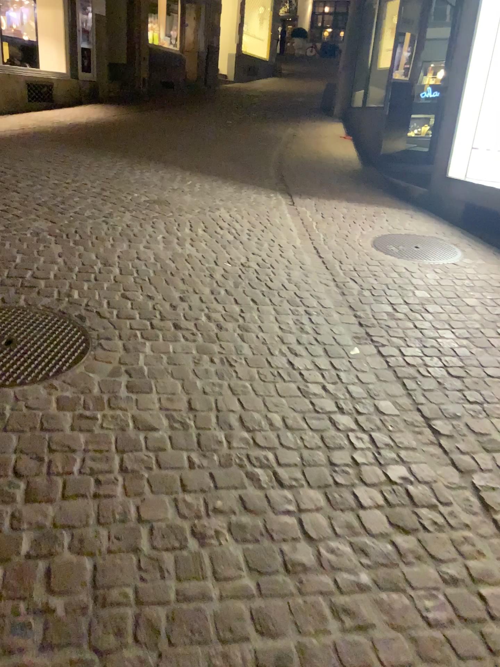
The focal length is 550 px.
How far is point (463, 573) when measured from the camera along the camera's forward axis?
168cm

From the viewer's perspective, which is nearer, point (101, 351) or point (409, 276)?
point (101, 351)

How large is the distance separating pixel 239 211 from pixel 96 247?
1.62 metres

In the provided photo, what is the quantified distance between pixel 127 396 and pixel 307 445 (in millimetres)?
728

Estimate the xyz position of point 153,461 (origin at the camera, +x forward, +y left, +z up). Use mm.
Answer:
(1885, 324, -459)

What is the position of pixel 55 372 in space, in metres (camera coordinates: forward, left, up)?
(2.26, 0.79, -0.19)

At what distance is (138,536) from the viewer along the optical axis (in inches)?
62.8

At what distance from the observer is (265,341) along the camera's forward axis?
2801mm

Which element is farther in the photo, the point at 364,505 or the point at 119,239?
the point at 119,239

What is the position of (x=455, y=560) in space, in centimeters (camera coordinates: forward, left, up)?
(172, -64, -73)

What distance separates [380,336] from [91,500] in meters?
1.86

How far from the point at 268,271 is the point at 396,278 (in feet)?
2.94

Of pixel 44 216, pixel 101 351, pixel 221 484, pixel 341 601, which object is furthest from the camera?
pixel 44 216

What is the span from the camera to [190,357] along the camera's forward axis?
8.34 feet

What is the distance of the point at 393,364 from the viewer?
2.77 metres

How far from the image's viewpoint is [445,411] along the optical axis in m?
2.45

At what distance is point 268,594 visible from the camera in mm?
1498

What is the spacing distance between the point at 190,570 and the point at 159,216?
3167mm

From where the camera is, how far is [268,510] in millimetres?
1778

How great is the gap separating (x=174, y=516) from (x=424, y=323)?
2.06m

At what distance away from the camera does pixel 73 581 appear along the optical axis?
1439 millimetres

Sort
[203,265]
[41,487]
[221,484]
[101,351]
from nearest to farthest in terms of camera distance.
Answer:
[41,487], [221,484], [101,351], [203,265]

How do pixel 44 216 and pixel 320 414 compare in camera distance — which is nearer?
pixel 320 414
